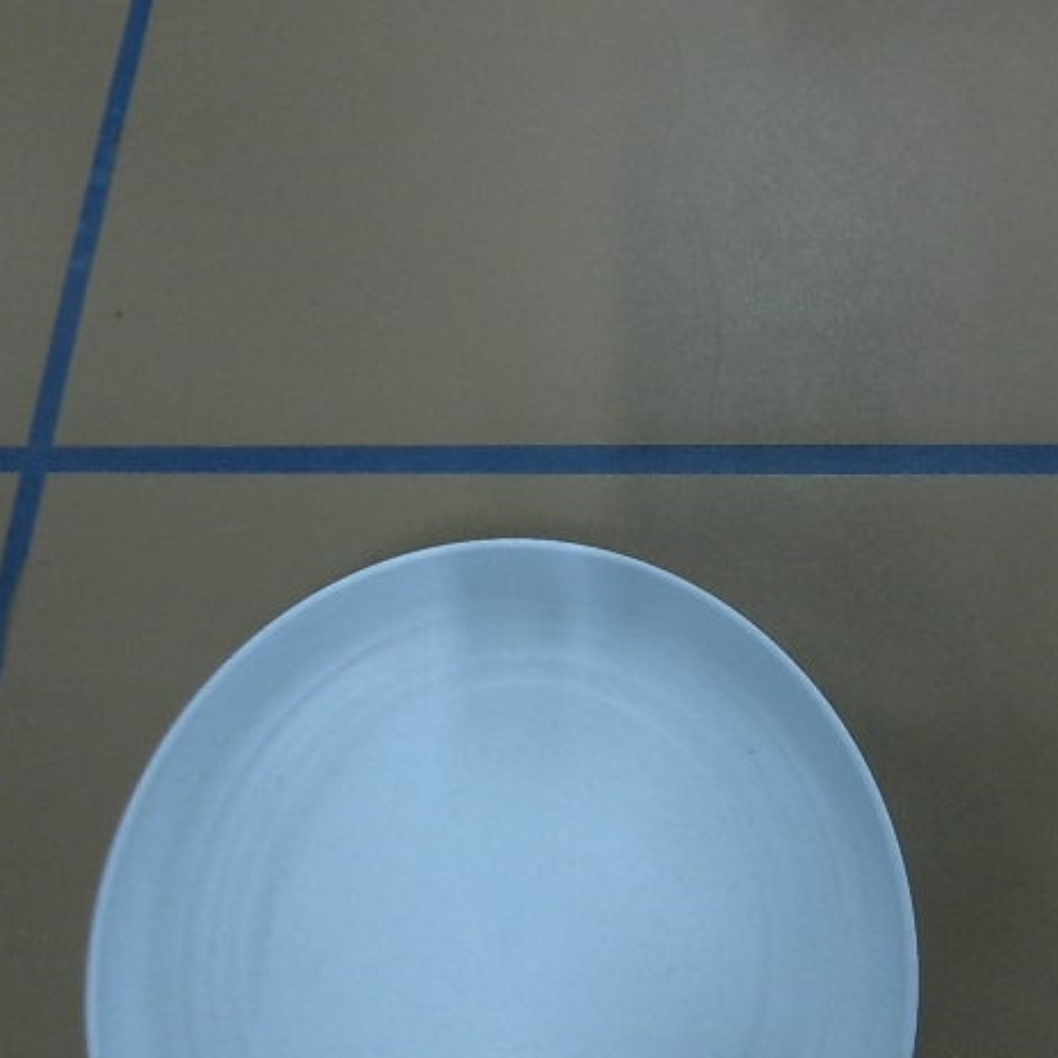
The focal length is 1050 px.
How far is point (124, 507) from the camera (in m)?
0.38
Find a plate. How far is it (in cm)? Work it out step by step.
Location: (509, 822)
Edges: (124, 817), (888, 817)
Span in the image = 888 − 124 = 764 px
Real span ≈ 22.7 cm
Depth = focal length × real span / span in the image = 1050 × 22.7 / 764 = 31.2 cm
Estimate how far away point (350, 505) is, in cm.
36.5
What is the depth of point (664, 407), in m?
0.36
